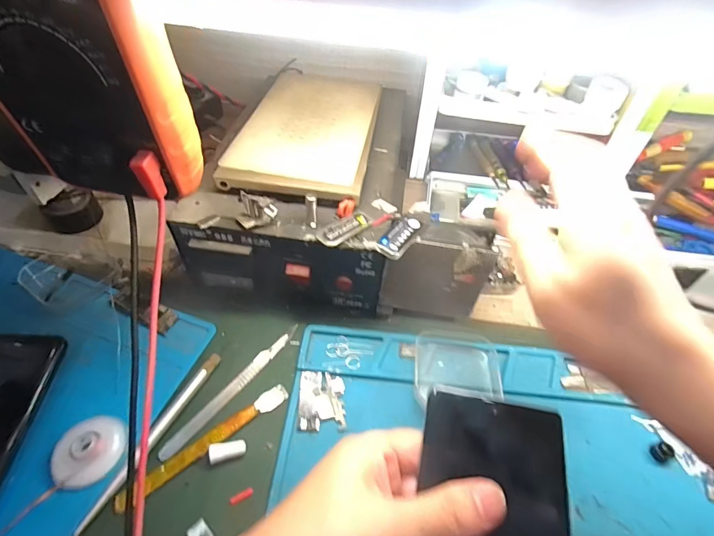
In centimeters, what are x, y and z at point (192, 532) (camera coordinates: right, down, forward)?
(-9.8, 15.7, 23.1)

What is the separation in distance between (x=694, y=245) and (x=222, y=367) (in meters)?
0.48

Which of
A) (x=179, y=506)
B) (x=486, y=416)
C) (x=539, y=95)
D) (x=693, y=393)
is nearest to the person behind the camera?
(x=693, y=393)

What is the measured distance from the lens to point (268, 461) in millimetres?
260

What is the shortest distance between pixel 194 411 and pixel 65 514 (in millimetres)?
85

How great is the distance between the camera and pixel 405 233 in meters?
0.28

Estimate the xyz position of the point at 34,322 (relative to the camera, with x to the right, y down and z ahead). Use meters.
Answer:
(-0.260, 0.044, 0.313)

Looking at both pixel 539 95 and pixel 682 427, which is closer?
pixel 682 427

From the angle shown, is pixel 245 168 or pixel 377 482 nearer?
pixel 377 482

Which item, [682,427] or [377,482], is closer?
[682,427]

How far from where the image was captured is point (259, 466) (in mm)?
257

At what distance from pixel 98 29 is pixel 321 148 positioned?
0.19 meters

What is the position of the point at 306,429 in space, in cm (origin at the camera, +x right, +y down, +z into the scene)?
(-3.5, 11.3, 27.2)

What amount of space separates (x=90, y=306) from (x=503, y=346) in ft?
1.15

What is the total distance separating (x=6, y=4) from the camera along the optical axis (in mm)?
148

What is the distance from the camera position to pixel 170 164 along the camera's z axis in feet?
0.67

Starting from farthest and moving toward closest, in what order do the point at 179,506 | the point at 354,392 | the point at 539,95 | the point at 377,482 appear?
the point at 539,95, the point at 354,392, the point at 179,506, the point at 377,482

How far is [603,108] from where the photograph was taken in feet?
1.30

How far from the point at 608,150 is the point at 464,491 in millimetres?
387

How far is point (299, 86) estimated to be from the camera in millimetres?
388

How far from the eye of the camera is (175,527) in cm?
23.3

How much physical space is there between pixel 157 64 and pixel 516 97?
350 mm

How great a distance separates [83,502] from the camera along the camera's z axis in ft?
0.77
